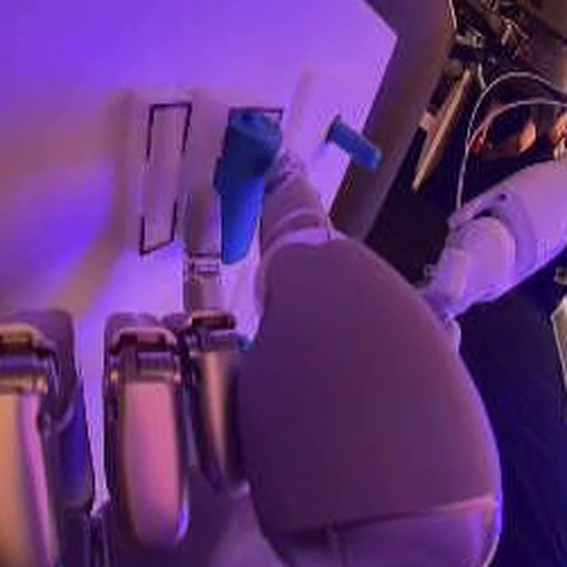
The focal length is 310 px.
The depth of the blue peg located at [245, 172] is 126 millimeters.
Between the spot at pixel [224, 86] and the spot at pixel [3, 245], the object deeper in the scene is the spot at pixel [224, 86].
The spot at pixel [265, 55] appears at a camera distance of 140 millimeters.
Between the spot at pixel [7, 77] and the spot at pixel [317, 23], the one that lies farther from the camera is the spot at pixel [317, 23].
